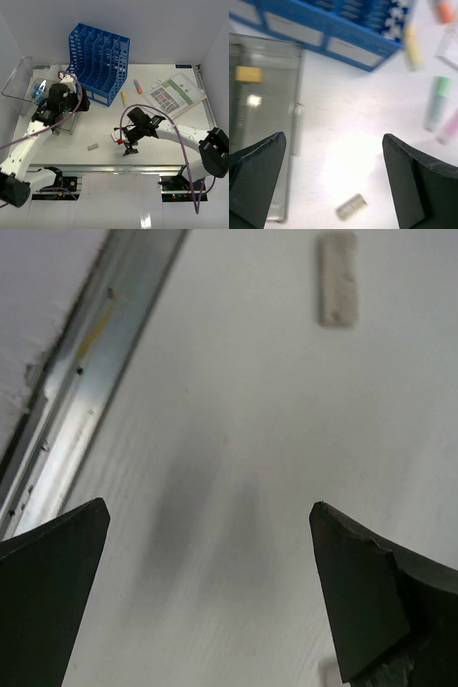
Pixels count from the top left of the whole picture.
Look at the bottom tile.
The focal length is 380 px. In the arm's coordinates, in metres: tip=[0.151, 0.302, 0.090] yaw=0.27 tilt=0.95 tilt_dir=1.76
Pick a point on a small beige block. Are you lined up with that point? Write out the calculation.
Small beige block: at (337, 279)
Where the gripper would land if lowered vertically: (198, 503)
Error right in the picture: about 0.084 m
Error up in the picture: about 0.138 m
Picture right, in the arm's axes = (cos(yaw), sin(yaw)) = (cos(0.27), sin(0.27)) = (0.964, 0.267)
Picture up, in the arm's axes = (-sin(yaw), cos(yaw)) = (-0.267, 0.964)
Move = error right * picture right + error up * picture up = 0.084 * (0.964, 0.267) + 0.138 * (-0.267, 0.964) = (0.044, 0.155) m
New position = tip + move = (0.151, 0.302) + (0.044, 0.155) = (0.195, 0.457) m
Length of the move = sqrt(0.044^2 + 0.155^2) = 0.161 m
Lined up (within 0.02 m)? 0.161 >= 0.02, so no
